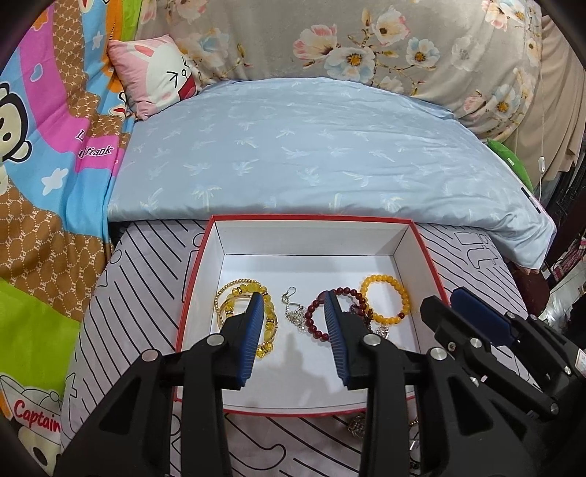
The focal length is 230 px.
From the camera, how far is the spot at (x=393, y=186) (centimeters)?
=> 33.2 cm
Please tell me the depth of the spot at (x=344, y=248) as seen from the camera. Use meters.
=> 0.271 m
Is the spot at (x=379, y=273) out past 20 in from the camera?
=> Nope
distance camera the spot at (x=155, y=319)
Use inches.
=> 8.1 in
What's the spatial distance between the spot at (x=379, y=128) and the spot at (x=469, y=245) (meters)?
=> 0.386 m
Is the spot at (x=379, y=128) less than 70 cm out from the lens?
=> Yep
